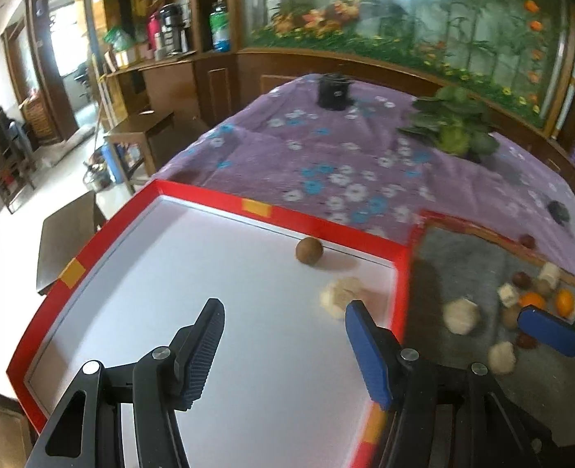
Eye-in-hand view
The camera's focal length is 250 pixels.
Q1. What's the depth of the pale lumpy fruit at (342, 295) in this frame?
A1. Maybe 16.9 cm.

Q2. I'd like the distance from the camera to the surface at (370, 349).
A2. Roughly 8.0 cm from the viewpoint.

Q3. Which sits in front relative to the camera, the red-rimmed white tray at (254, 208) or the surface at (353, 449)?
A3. It looks like the surface at (353, 449) is nearer.

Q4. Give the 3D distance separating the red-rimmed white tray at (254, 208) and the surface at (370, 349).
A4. They're about 16.5 cm apart.

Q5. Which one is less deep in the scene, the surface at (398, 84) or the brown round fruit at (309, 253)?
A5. The brown round fruit at (309, 253), I think.

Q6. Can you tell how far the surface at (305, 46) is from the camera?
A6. Around 102.5 cm.

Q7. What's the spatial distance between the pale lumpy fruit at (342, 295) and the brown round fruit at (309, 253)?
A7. It comes to 4.4 cm.

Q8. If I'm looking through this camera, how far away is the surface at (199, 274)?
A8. 19.3 cm from the camera.

